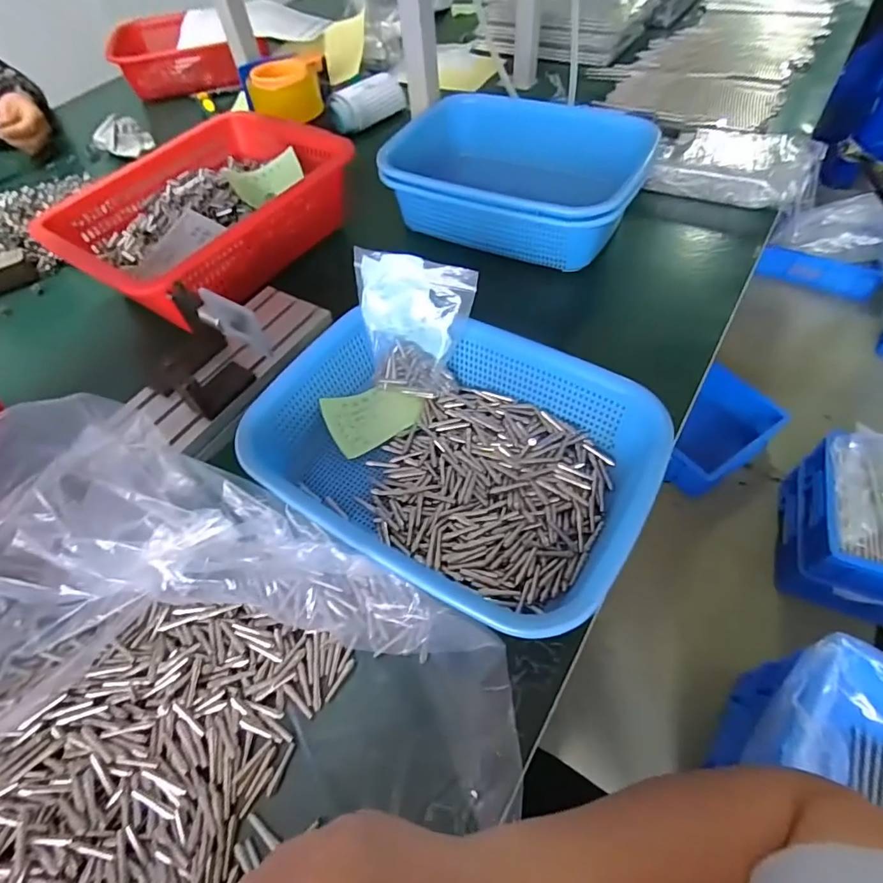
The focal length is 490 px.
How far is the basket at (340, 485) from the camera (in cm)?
38.0
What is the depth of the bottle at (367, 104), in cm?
75.2
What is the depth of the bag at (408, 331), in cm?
41.7
